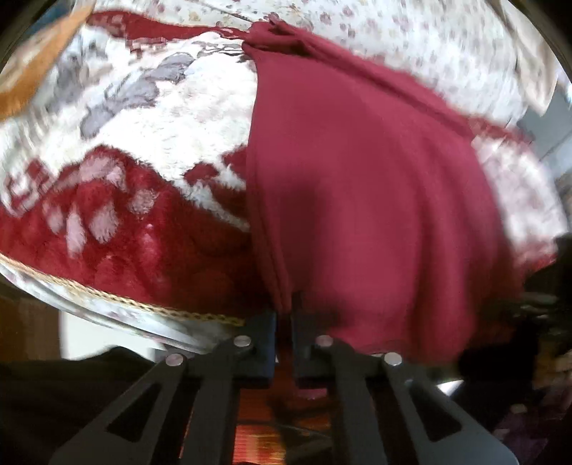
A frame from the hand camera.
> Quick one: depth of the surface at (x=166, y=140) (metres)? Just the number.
0.122
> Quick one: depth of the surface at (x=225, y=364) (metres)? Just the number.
0.067
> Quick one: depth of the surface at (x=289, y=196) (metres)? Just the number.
0.128
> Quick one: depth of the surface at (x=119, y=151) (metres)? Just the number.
0.106
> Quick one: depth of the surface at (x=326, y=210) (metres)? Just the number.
0.131
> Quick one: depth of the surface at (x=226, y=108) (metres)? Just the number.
0.142
